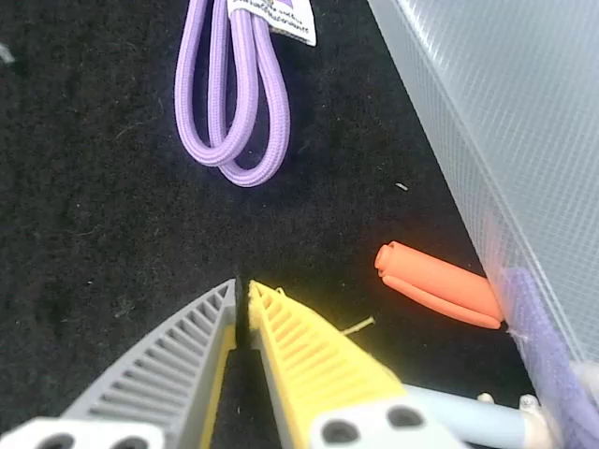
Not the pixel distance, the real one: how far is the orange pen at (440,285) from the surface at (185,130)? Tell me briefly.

Estimated: 0.092 m.

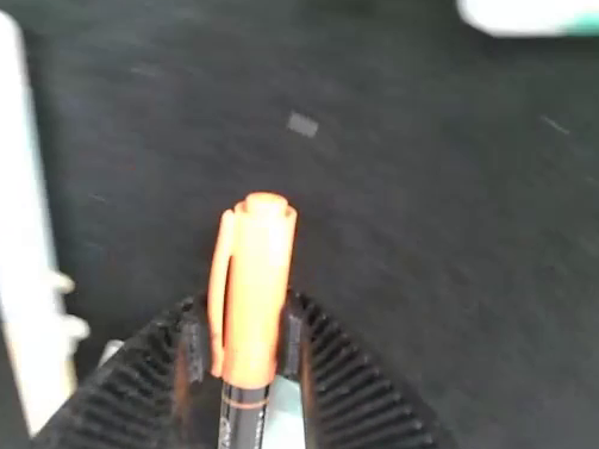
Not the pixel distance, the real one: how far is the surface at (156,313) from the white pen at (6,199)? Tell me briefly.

Estimated: 0.047 m.

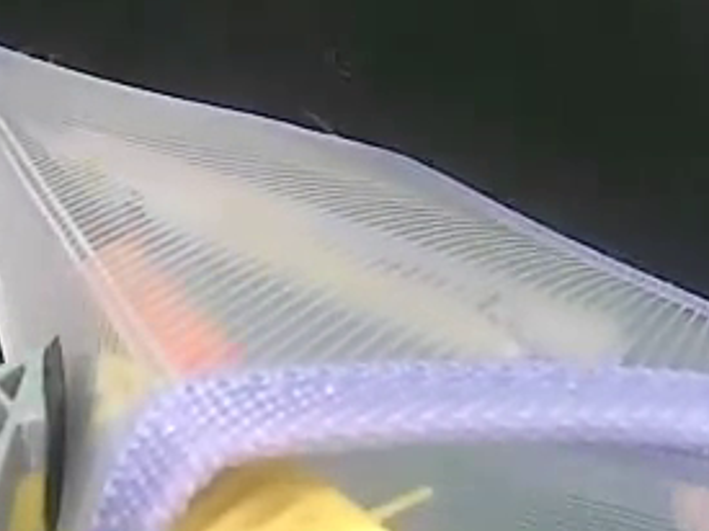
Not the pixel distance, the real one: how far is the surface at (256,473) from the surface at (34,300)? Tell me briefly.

Estimated: 0.067 m.

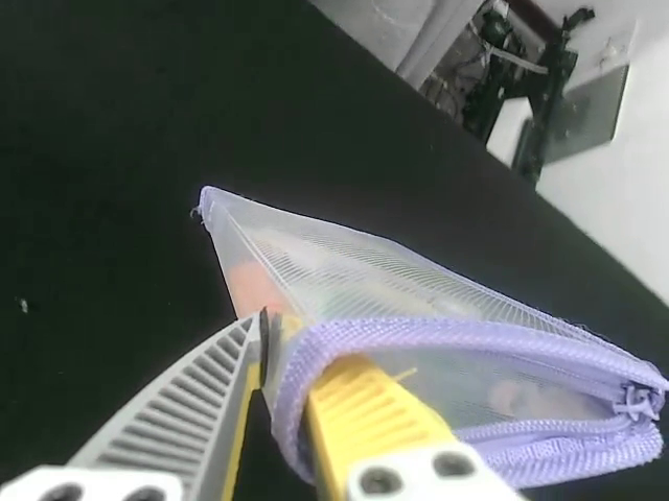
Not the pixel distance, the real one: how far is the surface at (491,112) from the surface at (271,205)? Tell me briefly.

Estimated: 1.196 m.

